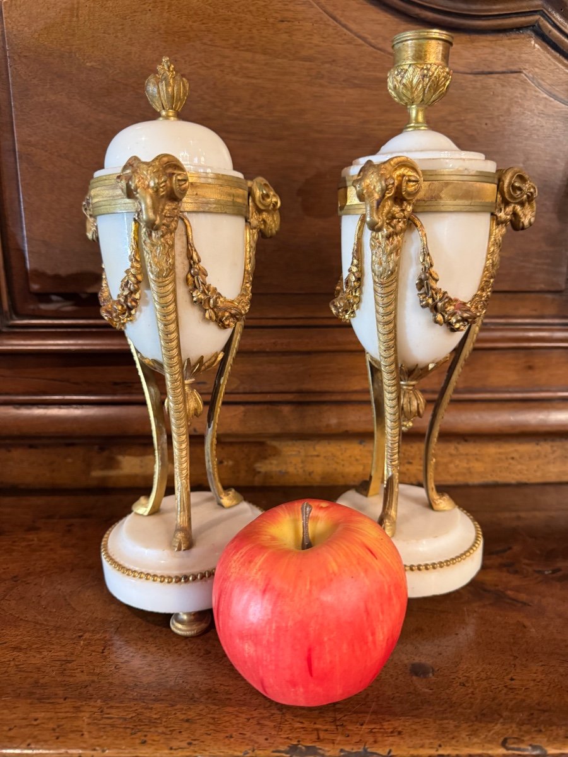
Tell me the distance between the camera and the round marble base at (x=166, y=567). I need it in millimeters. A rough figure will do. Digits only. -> 366
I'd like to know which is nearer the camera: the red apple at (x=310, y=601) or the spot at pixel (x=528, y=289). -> red apple at (x=310, y=601)
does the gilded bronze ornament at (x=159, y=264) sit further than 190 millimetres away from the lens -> Yes
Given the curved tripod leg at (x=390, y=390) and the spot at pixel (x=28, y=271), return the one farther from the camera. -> spot at pixel (x=28, y=271)
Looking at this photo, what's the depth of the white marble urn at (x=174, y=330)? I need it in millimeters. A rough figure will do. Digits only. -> 340
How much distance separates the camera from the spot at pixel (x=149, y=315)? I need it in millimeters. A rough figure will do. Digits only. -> 346
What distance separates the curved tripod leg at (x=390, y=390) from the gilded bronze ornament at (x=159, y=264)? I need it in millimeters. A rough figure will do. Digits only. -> 123
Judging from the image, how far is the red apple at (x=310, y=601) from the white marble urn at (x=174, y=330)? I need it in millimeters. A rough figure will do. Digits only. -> 129
